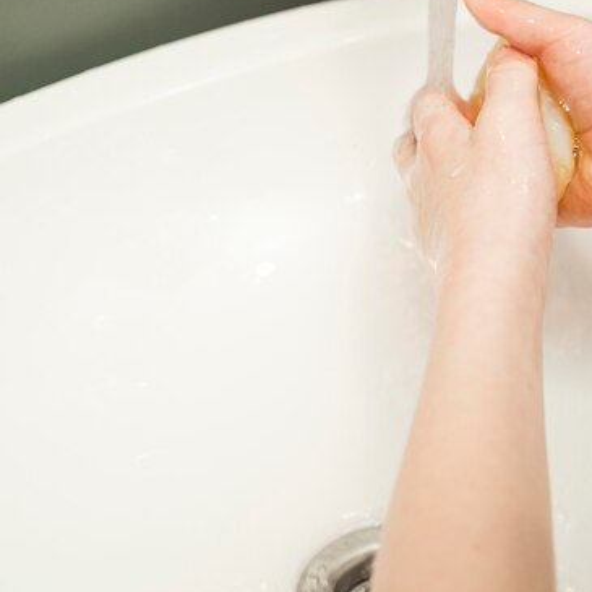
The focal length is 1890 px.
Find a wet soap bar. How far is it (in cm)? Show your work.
Position in the image: (552, 127)
Edges: (485, 60), (573, 174)
Apparent size = √((573 − 485)² + (174 − 60)²) = 144 px
Actual size ≈ 6.6 cm
Depth = focal length × actual size / apparent size = 1890 × 6.6 / 144 = 86.6 cm
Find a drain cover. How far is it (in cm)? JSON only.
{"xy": [339, 589], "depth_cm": 84.3}
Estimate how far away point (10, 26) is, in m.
0.928
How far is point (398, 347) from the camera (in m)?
0.904
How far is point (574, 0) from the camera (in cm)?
92.4
